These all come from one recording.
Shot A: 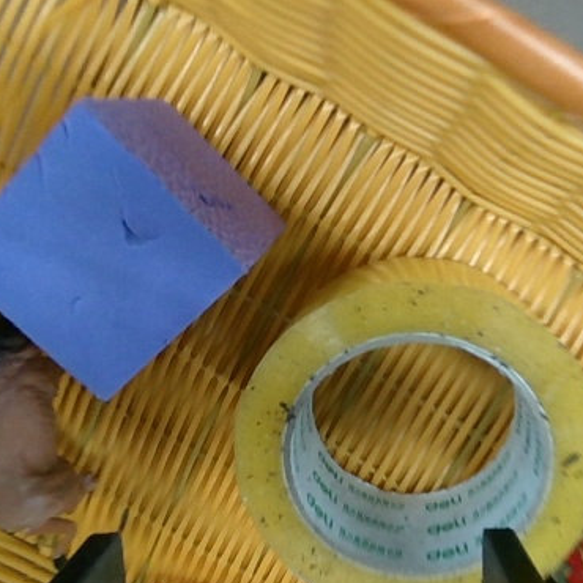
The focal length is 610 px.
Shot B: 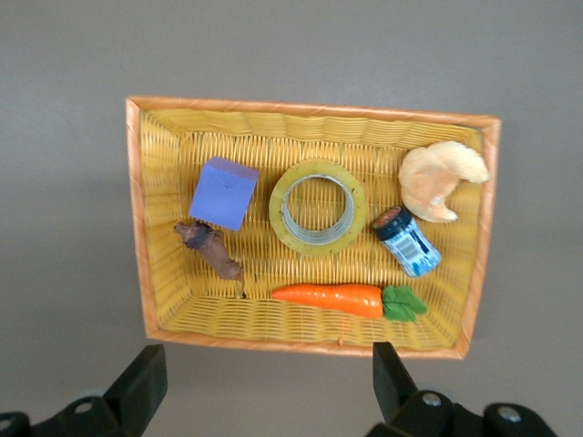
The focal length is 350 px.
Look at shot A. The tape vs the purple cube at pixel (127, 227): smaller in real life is the purple cube.
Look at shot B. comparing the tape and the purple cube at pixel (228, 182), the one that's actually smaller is the purple cube.
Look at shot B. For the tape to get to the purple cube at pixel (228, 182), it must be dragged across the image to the left.
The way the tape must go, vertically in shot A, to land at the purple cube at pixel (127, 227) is up.
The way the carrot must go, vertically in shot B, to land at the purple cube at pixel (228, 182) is up.
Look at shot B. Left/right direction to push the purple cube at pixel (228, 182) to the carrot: right.
